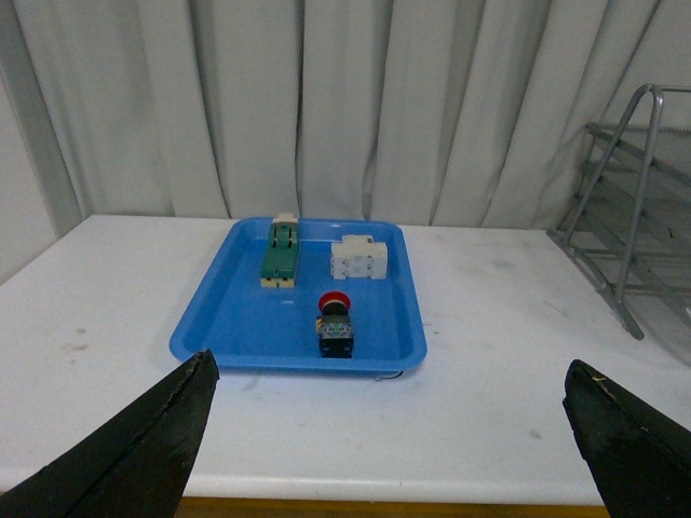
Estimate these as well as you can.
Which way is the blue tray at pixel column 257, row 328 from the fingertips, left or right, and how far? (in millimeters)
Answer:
110 millimeters left, more or less.
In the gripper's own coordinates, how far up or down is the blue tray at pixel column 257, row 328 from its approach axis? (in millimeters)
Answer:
Go 245 millimeters down.
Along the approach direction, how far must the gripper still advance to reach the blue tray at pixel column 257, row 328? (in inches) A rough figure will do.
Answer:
That'd be 13 inches.
